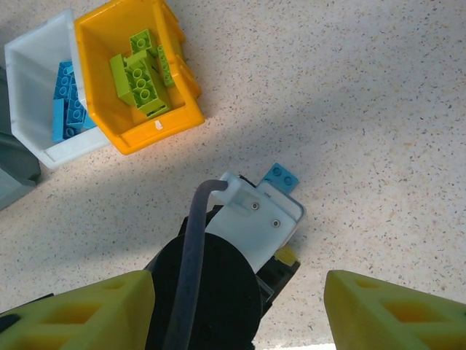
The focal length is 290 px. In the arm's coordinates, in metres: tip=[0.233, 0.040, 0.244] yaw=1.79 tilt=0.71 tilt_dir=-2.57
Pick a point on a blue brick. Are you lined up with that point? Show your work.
Blue brick: at (281, 177)
Where the gripper would land if lowered vertically: (299, 250)
Gap right in the picture ≈ -0.016 m
Gap up in the picture ≈ 0.081 m
Picture right, in the arm's axes = (cos(yaw), sin(yaw)) = (cos(1.79), sin(1.79)) = (-0.217, 0.976)
Picture up, in the arm's axes = (-sin(yaw), cos(yaw)) = (-0.976, -0.217)
Move = gap right * picture right + gap up * picture up = -0.016 * (-0.217, 0.976) + 0.081 * (-0.976, -0.217) = (-0.076, -0.033) m
Target = tip + move = (0.233, 0.040) + (-0.076, -0.033) = (0.157, 0.007) m
Distance to move = sqrt((-0.076)^2 + (-0.033)^2) = 0.083 m
Lined up (within 0.02 m)? 0.083 >= 0.02, so no
